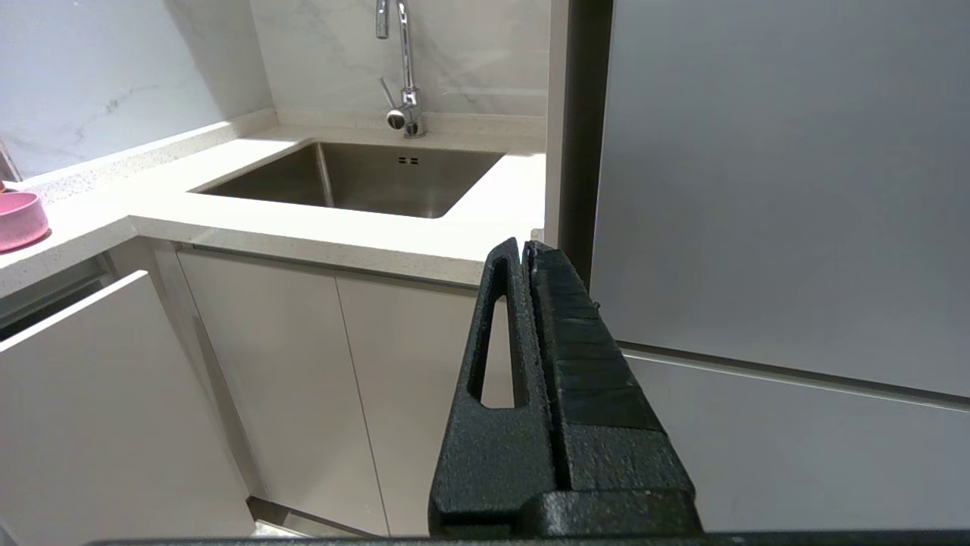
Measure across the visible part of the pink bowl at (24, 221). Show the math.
Real span ≈ 7.3 cm
Endpoints: (24, 192), (24, 245)
Span in pixels = 245 − 192 = 53 px
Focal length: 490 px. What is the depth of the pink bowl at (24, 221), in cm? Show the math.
Depth = focal length × real span ÷ span in pixels = 490 × 7.3 ÷ 53 = 67.5 cm
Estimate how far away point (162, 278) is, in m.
0.855
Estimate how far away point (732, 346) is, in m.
0.495
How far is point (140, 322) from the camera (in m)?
0.759
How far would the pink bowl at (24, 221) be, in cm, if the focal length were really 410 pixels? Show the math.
Depth = focal length × real span ÷ span in pixels = 410 × 7.3 ÷ 53 = 56.5 cm
